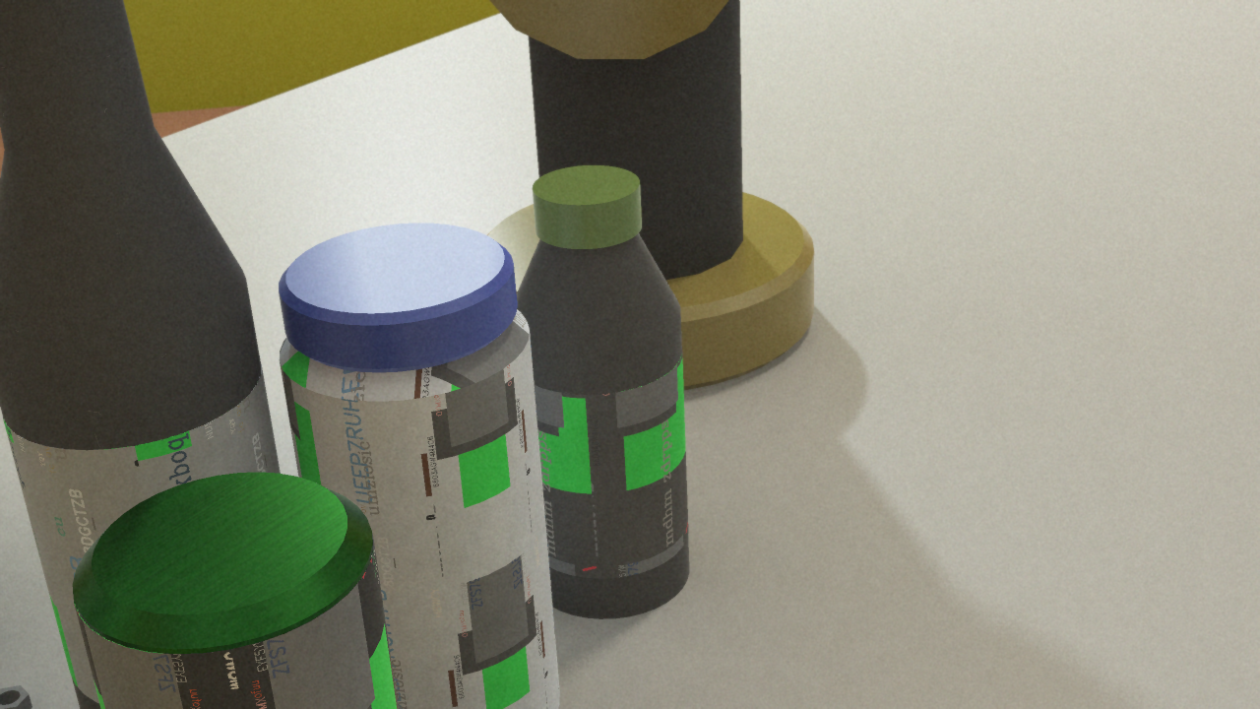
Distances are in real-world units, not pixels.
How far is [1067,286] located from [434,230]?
360mm

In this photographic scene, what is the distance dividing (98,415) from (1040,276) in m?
0.443

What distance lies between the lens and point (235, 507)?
0.292 m

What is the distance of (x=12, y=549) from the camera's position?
0.525 meters

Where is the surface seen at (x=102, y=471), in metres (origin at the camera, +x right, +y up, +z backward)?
(-0.118, -0.026, -0.354)

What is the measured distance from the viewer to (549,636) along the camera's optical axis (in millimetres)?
418

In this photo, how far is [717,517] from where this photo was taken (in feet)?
1.715

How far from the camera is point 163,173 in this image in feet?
1.143

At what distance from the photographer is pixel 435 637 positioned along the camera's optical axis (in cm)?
38.8

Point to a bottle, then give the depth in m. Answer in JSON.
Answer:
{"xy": [605, 398], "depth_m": 0.441}

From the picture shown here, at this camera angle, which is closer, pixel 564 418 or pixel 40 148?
pixel 40 148

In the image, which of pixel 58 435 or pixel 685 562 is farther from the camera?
pixel 685 562

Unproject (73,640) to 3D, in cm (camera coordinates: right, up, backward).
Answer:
(-13.6, -7.0, -38.4)

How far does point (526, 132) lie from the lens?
2.852ft

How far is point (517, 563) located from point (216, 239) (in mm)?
107

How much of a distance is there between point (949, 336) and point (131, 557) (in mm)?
415

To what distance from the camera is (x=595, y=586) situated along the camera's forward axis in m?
0.471

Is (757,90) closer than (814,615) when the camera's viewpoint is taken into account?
No
